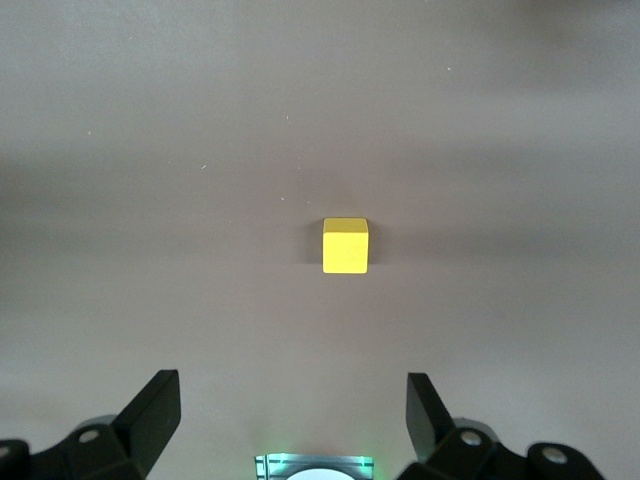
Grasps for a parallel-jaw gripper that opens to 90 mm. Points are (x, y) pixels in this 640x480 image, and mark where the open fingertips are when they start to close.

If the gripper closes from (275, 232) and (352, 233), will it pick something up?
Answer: No

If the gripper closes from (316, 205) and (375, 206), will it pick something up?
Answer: No

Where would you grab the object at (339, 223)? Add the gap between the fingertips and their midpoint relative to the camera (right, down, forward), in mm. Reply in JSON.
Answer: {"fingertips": [[315, 242], [374, 242]], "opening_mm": 69, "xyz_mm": [26, 1, 450]}

